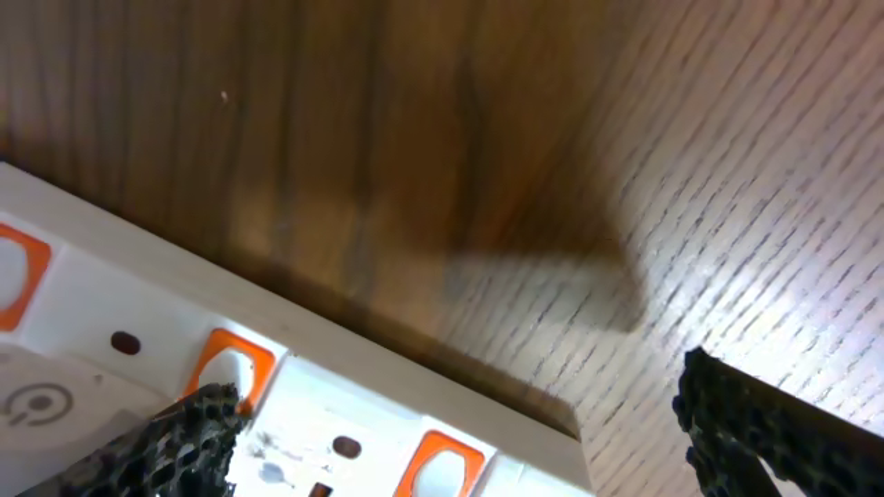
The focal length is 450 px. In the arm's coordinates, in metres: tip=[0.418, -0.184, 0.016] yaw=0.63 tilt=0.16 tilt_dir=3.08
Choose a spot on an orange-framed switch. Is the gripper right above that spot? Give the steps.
Orange-framed switch: pixel (37, 250)
Where the gripper would land: (449, 349)
Error right in the picture: about -0.090 m
Error up in the picture: about 0.031 m
Picture right, in the arm's axes = (cos(yaw), sin(yaw)) = (cos(0.63), sin(0.63)) = (0.808, 0.589)
Picture up, in the arm's axes = (-sin(yaw), cos(yaw)) = (-0.589, 0.808)
Move = error right * picture right + error up * picture up = -0.090 * (0.808, 0.589) + 0.031 * (-0.589, 0.808) = (-0.091, -0.028) m
Goal = tip + move = (0.418, -0.184) + (-0.091, -0.028) = (0.327, -0.212) m
Distance to move = sqrt((-0.091)^2 + (-0.028)^2) = 0.095 m
Lined up (within 0.02 m)? 0.095 >= 0.02, so no
